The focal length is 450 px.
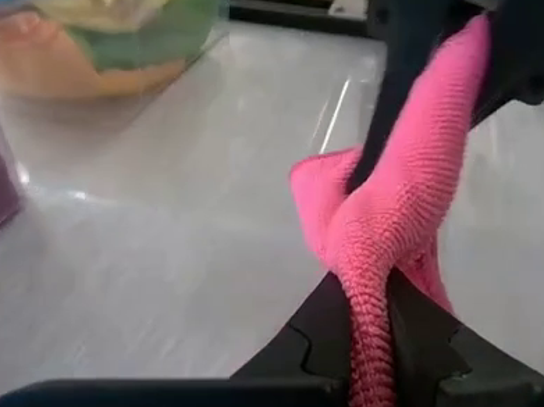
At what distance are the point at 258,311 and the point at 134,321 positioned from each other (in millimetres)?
63

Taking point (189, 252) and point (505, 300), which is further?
point (189, 252)

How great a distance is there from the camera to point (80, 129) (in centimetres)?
37.0

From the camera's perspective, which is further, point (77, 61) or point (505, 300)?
point (77, 61)

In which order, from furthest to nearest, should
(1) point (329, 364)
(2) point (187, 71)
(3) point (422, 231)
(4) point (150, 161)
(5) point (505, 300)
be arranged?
(2) point (187, 71) > (4) point (150, 161) > (5) point (505, 300) > (3) point (422, 231) > (1) point (329, 364)

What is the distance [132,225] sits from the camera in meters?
0.29

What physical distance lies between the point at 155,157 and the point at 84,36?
0.10 meters

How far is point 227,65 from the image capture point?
1.463ft

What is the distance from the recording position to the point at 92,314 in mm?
242

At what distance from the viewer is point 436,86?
12.4cm

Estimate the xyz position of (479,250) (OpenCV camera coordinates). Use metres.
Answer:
(0.125, 0.028, 0.258)

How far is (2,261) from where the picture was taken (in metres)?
0.27

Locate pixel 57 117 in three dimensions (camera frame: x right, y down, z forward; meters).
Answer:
(-0.171, -0.069, 0.384)

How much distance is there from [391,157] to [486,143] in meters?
0.26

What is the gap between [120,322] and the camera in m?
0.24

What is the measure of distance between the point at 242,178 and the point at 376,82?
0.18m

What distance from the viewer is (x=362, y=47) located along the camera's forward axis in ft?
1.54

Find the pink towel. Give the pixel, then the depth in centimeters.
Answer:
(395,260), 10.1 centimeters
